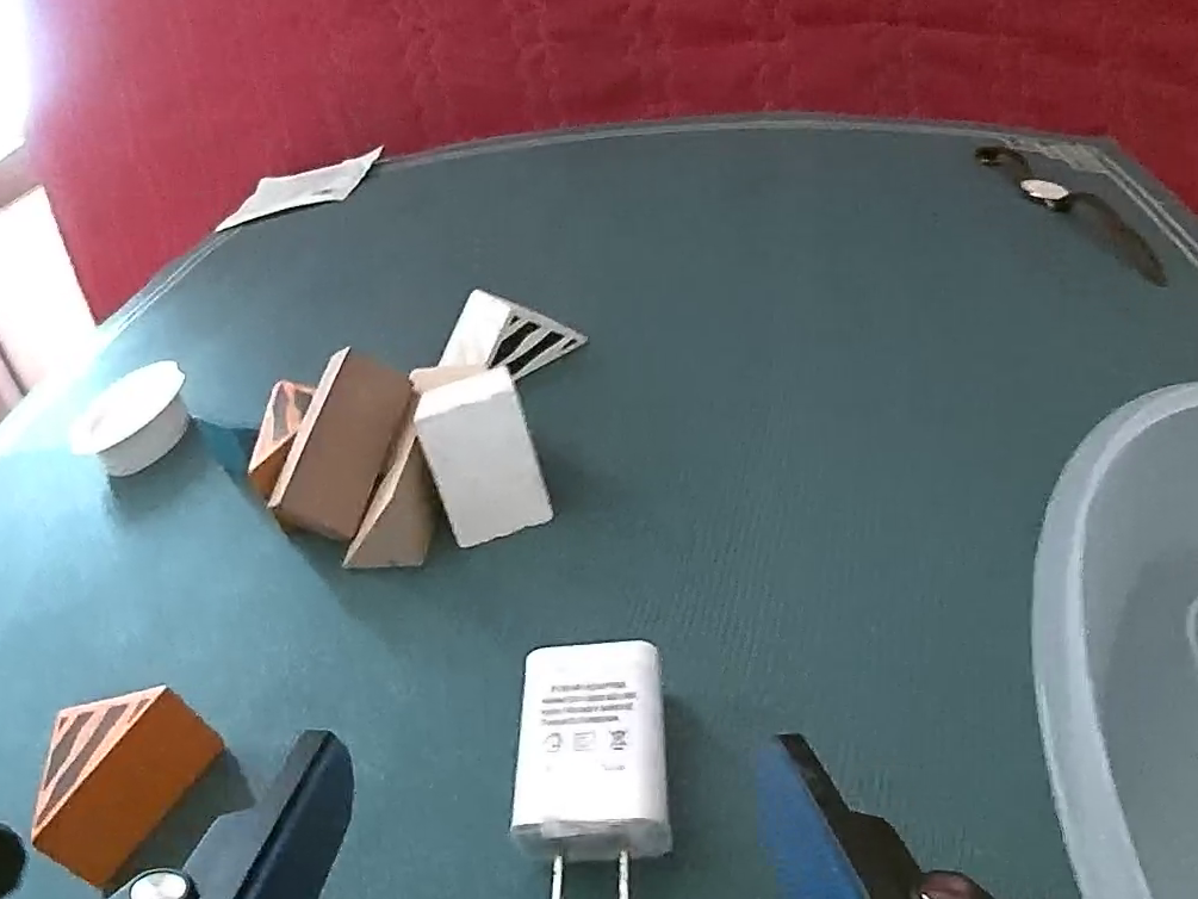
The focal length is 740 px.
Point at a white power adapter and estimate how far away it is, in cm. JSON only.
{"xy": [595, 749], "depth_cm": 13.8}
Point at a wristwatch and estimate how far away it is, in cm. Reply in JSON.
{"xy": [1066, 206], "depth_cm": 30.2}
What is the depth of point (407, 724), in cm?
17.5
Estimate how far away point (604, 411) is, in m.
0.247
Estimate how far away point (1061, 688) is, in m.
0.107
